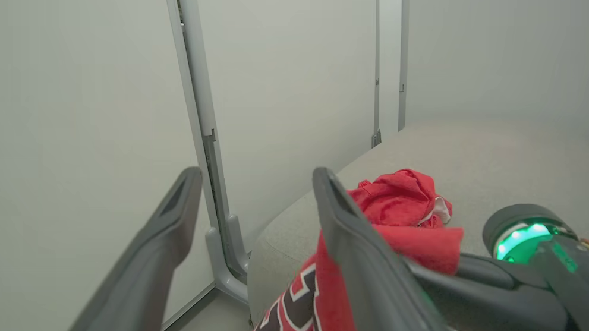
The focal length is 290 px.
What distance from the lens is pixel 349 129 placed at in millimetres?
1357

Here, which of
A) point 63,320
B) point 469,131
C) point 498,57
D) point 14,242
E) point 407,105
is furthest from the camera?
point 407,105

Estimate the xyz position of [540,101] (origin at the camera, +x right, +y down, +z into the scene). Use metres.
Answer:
(0.886, -0.233, 1.101)

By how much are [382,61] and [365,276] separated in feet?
4.904

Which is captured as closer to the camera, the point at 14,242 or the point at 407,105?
the point at 14,242

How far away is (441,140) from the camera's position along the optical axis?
3.061 ft

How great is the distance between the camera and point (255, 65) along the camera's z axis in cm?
80.7

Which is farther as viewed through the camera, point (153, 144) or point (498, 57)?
point (498, 57)

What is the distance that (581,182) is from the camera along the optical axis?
24.98 inches

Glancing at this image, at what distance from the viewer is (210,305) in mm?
840

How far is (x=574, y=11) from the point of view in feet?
3.131

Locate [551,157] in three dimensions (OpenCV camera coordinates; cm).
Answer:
(63.6, -2.1, 76.3)

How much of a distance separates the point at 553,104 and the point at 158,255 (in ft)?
4.619

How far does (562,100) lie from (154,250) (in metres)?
1.409

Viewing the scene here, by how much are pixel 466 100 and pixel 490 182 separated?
0.726 m

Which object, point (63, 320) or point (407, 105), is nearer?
point (63, 320)

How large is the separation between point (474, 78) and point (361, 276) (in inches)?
54.10

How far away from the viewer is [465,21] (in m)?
1.137

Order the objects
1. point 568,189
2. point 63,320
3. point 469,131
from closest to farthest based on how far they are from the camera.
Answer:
point 63,320
point 568,189
point 469,131

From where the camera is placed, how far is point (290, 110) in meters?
0.978

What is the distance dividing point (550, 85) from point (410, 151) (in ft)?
2.124

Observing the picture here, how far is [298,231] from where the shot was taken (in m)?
0.558

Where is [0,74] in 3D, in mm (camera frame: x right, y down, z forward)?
(-442, -137, 380)
